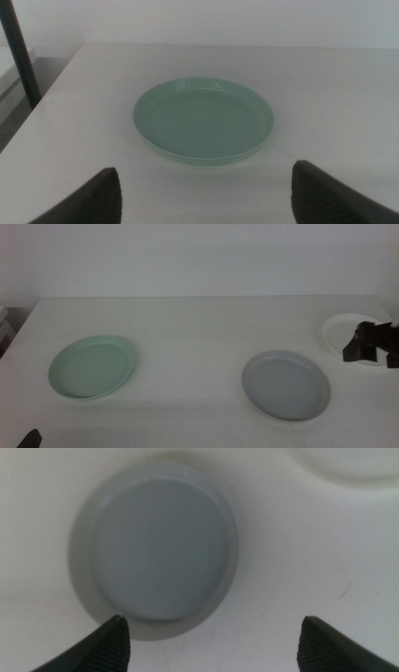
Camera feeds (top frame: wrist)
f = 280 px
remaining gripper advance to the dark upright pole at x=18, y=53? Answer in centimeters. 27.0 cm
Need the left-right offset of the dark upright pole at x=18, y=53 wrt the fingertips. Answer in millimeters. 236 mm left
